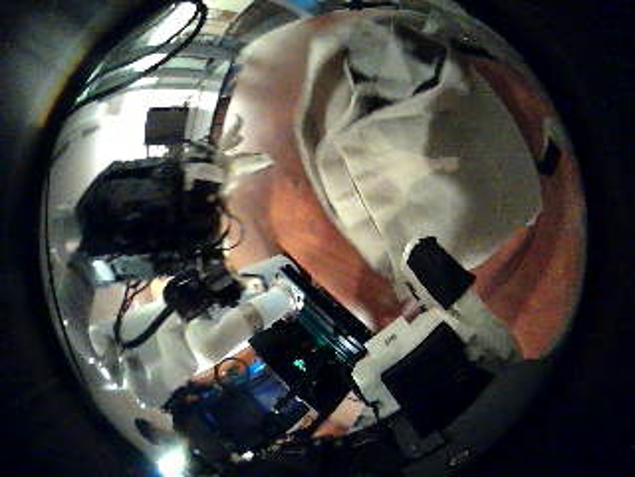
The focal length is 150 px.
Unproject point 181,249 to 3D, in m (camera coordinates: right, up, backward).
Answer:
(-0.118, -0.013, -0.108)

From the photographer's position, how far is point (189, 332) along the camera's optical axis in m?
0.25

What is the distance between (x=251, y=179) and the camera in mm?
379

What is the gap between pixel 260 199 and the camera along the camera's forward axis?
365 mm

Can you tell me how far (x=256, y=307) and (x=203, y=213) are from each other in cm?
33.6

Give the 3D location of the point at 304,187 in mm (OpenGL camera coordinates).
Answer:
(-14, 86, -267)

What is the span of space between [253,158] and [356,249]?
0.19 m

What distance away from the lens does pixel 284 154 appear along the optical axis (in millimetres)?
280

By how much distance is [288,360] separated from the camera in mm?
404

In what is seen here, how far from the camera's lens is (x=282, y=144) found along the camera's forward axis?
0.28 meters

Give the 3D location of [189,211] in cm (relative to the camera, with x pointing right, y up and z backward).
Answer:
(-11.2, 2.1, -11.2)

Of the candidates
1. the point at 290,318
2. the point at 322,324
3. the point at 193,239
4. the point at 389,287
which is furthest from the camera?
the point at 290,318

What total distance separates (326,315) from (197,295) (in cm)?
32.6

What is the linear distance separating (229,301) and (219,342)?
243mm

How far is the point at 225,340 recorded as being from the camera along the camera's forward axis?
278 millimetres

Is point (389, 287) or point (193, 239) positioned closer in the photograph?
point (193, 239)

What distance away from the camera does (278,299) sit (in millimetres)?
428

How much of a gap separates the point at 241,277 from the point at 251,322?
25.2cm

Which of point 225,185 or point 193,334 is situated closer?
point 225,185

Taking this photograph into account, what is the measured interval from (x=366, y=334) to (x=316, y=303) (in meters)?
0.17

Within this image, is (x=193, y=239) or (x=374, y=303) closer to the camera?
(x=193, y=239)

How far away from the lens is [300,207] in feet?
0.93

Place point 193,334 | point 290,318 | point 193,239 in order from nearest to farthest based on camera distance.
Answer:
point 193,239 → point 193,334 → point 290,318
